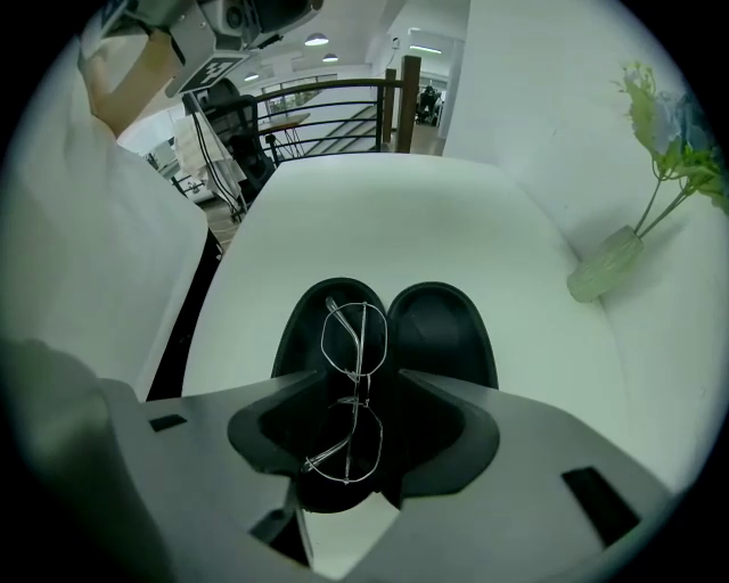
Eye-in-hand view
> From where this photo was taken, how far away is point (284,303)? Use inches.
Point (284,303) sits about 6.6 in away.
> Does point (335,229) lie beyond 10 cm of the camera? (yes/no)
yes
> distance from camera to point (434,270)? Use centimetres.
I'd estimate 18.0 cm.
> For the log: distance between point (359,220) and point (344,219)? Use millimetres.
It comes to 20 mm.
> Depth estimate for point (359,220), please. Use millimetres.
221 mm from the camera.
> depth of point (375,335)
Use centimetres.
Approximately 13.6 cm.
